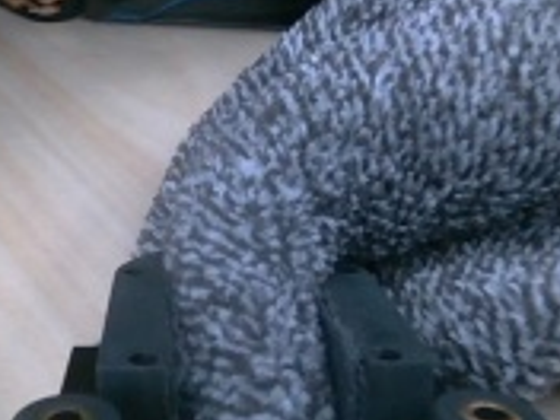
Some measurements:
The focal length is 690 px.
- What's the distance to the grey cloth seen at [520, 189] from the camera position in inches? Reply in plain English.
- Depth: 3.7 inches.
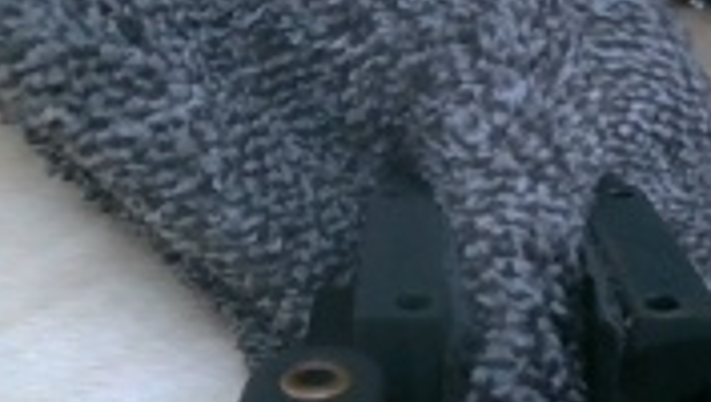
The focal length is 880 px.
- What's the distance to the surface at [335, 166] from the camera position in inches? Reply in plain English.
- Depth: 3.4 inches.
